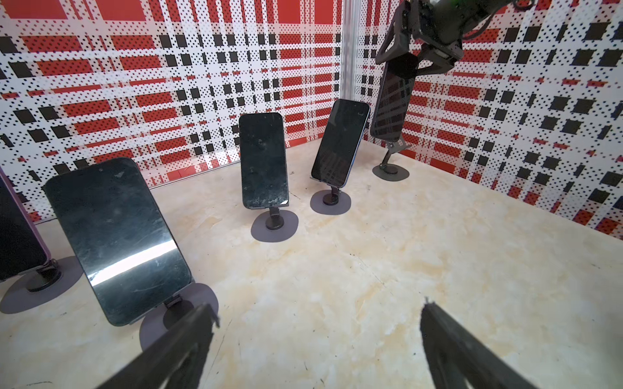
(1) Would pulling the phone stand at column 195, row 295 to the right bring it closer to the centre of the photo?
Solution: yes
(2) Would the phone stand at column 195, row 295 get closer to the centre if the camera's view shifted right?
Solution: no
